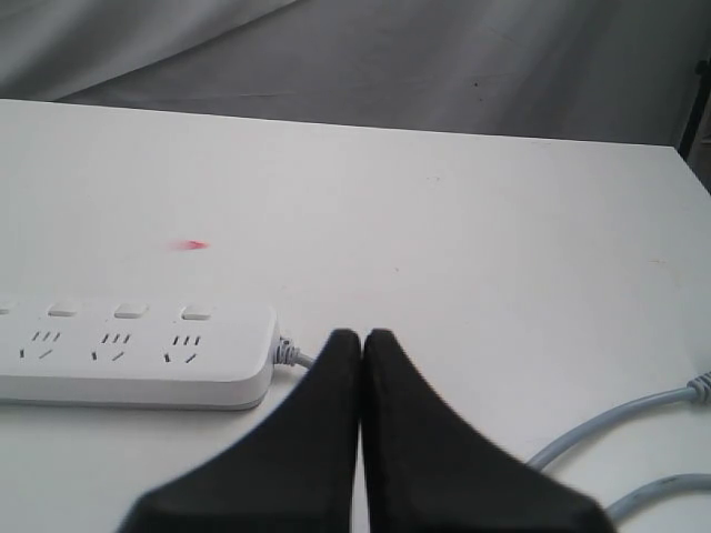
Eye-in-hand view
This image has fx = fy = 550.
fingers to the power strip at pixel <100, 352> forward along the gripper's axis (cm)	17.5
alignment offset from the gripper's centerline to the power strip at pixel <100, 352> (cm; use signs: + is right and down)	[-14.5, 9.5]
